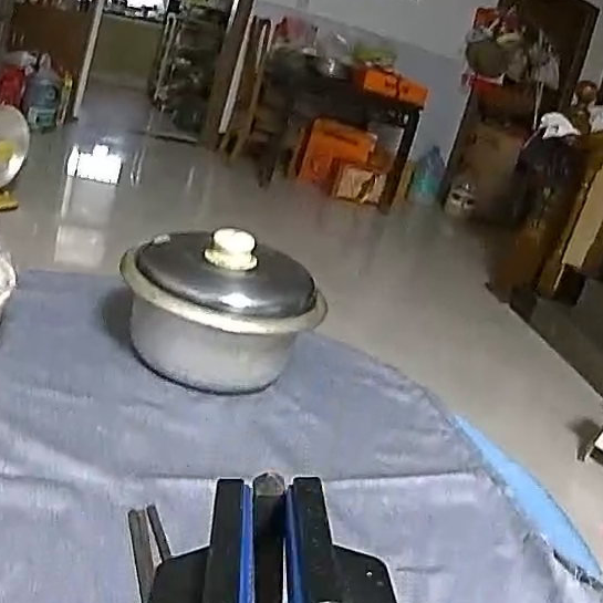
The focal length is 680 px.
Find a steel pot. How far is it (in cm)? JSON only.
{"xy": [224, 305], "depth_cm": 64.7}
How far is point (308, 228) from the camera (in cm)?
356.6
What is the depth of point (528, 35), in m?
4.785
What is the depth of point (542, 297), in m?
3.176
